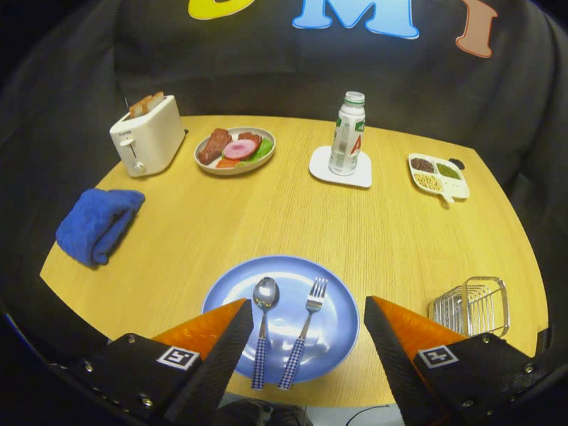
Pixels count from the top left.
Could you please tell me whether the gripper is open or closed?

The gripper is open.

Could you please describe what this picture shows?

A robot's gripper reaches over a wooden table set with various kitchen and dining items against a dark cloth backdrop.

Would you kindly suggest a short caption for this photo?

Gripper above a dining table

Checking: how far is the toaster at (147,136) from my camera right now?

around 39.8cm

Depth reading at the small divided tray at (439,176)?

around 46.3cm

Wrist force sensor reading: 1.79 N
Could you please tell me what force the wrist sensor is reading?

1.79 N

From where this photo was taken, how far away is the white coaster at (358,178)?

around 47.9cm

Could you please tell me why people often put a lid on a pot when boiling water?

A lid traps heat and steam, so the water boils faster and less energy is used.

